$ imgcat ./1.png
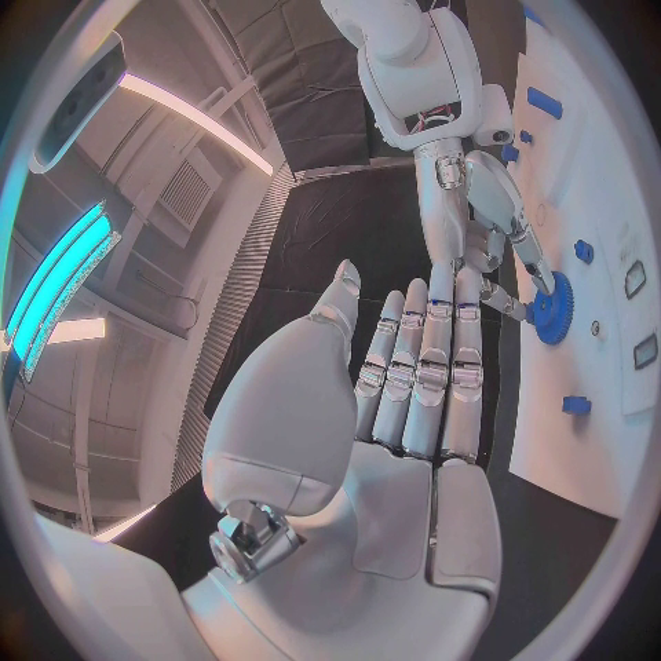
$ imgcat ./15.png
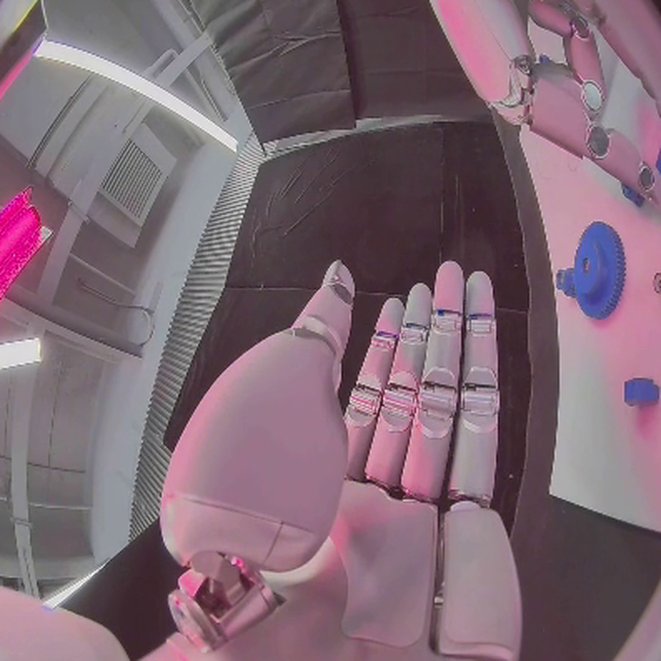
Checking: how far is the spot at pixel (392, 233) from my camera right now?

0.78 m

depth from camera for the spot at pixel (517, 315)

0.57 m

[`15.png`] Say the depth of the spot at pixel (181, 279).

1.38 m

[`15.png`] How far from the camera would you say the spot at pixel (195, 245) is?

1.40 m

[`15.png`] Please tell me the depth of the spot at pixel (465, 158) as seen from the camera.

0.76 m

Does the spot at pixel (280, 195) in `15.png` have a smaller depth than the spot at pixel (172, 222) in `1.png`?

yes

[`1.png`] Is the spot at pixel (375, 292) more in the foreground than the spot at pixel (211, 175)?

yes

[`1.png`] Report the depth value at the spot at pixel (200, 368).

1.25 m

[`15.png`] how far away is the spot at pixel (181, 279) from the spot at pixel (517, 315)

1.82 m

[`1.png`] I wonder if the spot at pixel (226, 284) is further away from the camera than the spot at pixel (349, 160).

yes

